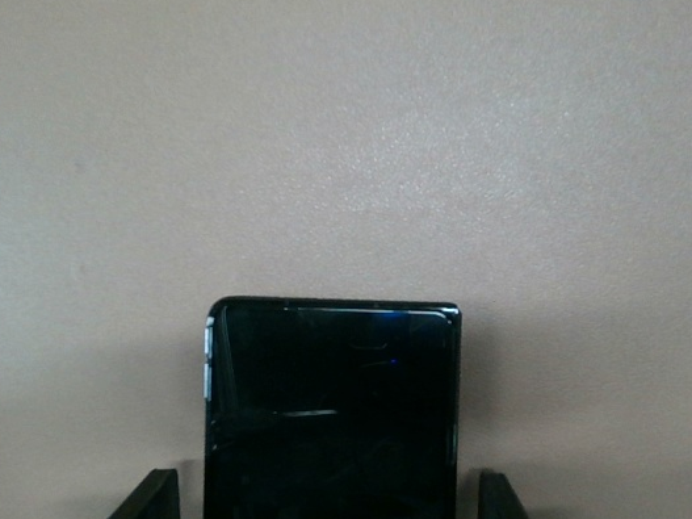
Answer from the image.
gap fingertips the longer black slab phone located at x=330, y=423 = 0.036 meters.
